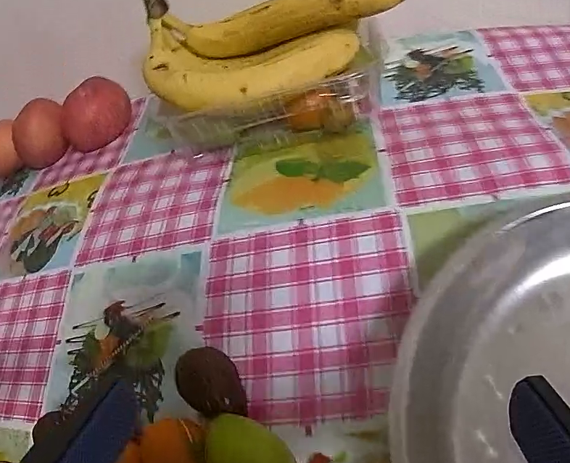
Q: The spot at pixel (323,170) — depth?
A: 31.5 cm
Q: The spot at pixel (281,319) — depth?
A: 24.8 cm
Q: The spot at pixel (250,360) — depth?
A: 23.9 cm
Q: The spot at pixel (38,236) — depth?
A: 37.1 cm
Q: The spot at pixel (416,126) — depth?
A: 32.4 cm
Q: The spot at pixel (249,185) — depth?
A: 32.7 cm
